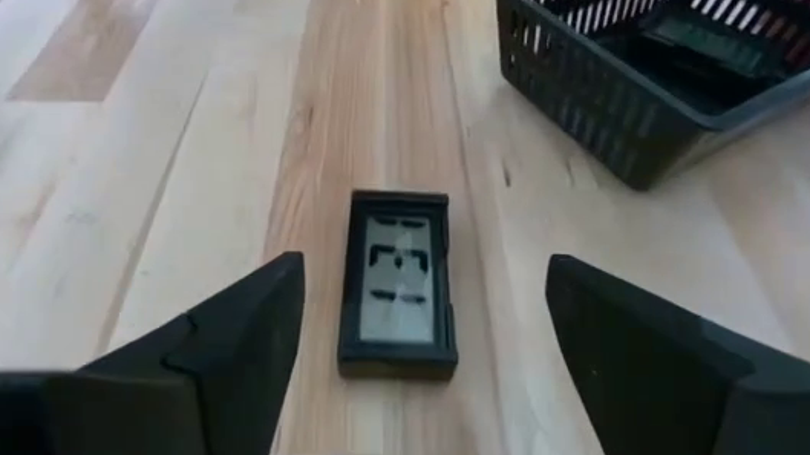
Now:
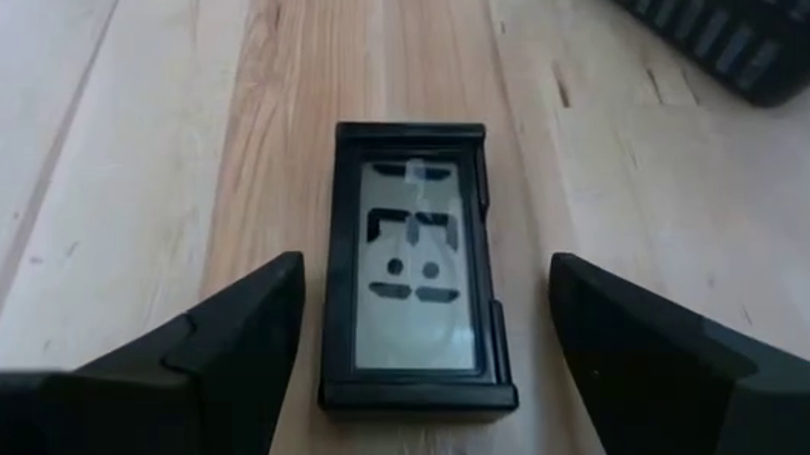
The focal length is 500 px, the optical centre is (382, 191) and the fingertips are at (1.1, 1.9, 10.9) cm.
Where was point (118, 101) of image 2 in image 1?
[199, 170]
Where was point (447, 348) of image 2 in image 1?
[417, 330]
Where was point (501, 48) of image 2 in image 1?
[466, 145]
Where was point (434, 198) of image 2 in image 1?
[413, 240]
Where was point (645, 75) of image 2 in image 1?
[564, 167]
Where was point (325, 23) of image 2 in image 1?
[344, 123]
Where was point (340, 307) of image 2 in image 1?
[352, 303]
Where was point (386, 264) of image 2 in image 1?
[381, 279]
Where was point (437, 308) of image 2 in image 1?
[412, 307]
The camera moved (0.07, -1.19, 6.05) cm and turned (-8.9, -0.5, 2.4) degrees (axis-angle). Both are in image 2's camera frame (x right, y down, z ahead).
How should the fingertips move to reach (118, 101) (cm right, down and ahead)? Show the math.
Match in image 1: (199, 170)
Lens distortion: small
Corrected for the turn = (199, 170) rotated by (8.9, 0.5, -2.4) degrees = (198, 99)
Disparity in x = 198 - 118 = 80 px
Pixels from centre = 198 - 382 = -184 px
Depth = (focal length × move right - pixels from centre × move ahead) / disparity = (500 × 0.07 - (-184) × 6.05) / 80 = (35 - (-1113.2)) / 80 = 1148.2 / 80 = 14.4 cm
Right of the camera = (x - centre x) × depth / focal length = (118 - 382) × 14.4 / 500 = -7.6 cm
Down from the camera = (y - centre y) × depth / focal length = (101 - 191) × 14.4 / 500 = -2.6 cm
Offset = (right, down, depth) - fingertips = (-7.6, -2.6, 14.4) - (1.1, 1.9, 10.9) = (-8.7, -4.5, 3.5) cm
Between the fingers? no
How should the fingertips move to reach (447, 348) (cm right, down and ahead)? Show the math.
Match in image 1: (417, 330)
Lens distortion: small
Corrected for the turn = (417, 330) rotated by (8.9, 0.5, -2.4) degrees = (424, 248)
Disparity in y = 248 - 348 = -100 px
Pixels from centre = 248 - 191 = 57 px
Depth = (focal length × move down - pixels from centre × move ahead) / disparity = (500 × (-1.19) - 57 × 6.05) / (-100) = (-595 - 344.85) / (-100) = -939.85 / (-100) = 9.4 cm
Right of the camera = (x - centre x) × depth / focal length = (447 - 382) × 9.4 / 500 = 1.2 cm
Down from the camera = (y - centre y) × depth / focal length = (348 - 191) × 9.4 / 500 = 3.0 cm
Offset = (right, down, depth) - fingertips = (1.2, 3.0, 9.4) - (1.1, 1.9, 10.9) = (0.1, 1.1, -1.5) cm
Between the fingers? yes
